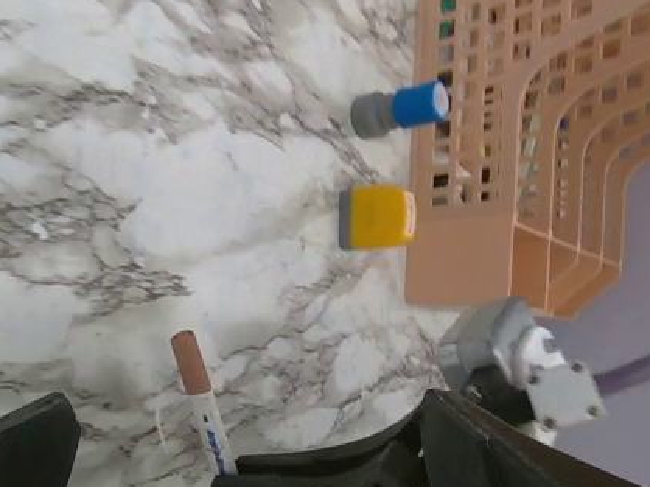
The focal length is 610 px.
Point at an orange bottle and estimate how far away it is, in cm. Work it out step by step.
Location: (378, 215)
Edges: (339, 217), (415, 217)
Span in pixels = 415 - 339 = 76 px
True span ≈ 5.4 cm
Depth = focal length * true span / span in pixels = 610 * 5.4 / 76 = 43.3 cm
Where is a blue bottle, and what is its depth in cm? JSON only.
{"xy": [405, 108], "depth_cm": 41.9}
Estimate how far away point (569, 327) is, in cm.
74.7
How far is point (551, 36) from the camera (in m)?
0.44
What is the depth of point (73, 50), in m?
0.28
